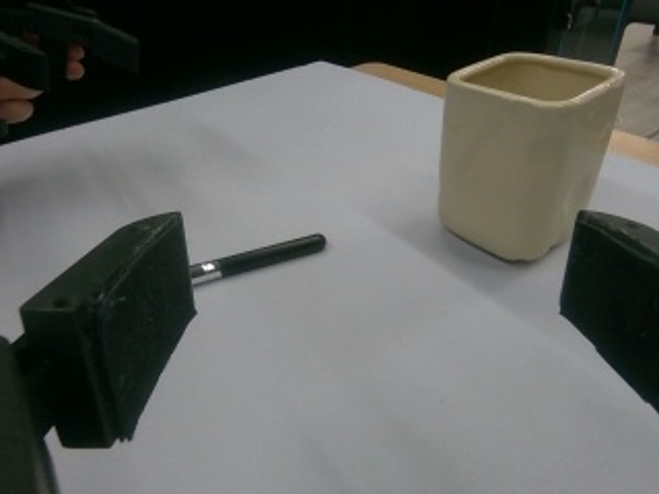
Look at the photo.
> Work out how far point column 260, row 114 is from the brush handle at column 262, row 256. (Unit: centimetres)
About 28.1 cm apart.
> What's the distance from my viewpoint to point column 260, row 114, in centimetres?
Around 52.9 cm.
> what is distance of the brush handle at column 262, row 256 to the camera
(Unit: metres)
The depth is 0.303 m.
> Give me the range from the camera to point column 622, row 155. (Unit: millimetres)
Looks like 395 mm.
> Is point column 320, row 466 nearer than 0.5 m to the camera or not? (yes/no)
yes
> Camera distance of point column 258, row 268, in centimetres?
Roughly 30.5 cm from the viewpoint.
